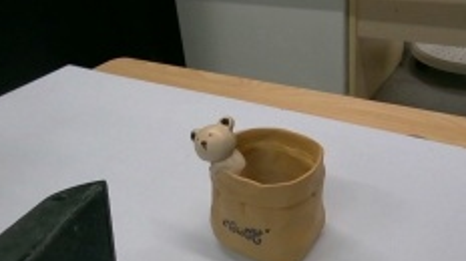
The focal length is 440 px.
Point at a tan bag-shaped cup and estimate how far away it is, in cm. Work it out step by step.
Position in the image: (266, 199)
Opposite edges: (213, 197), (322, 197)
Span in the image = 322 − 213 = 109 px
Physical span ≈ 7.4 cm
Depth = focal length × physical span ÷ span in the image = 440 × 7.4 ÷ 109 = 29.9 cm
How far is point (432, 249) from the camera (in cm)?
31.0
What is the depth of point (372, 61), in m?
1.722
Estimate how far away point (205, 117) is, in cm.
51.0
